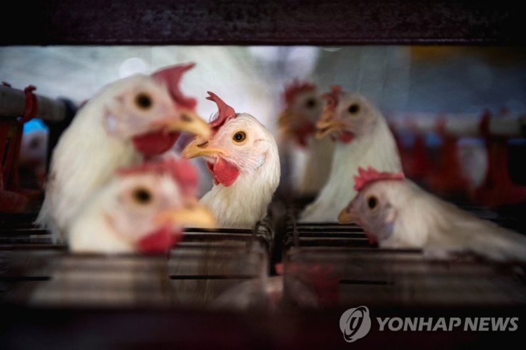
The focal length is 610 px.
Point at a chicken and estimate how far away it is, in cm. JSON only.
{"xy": [115, 139], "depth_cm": 44.4}
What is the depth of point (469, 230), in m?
0.50
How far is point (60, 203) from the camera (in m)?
0.46
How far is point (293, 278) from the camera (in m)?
0.45
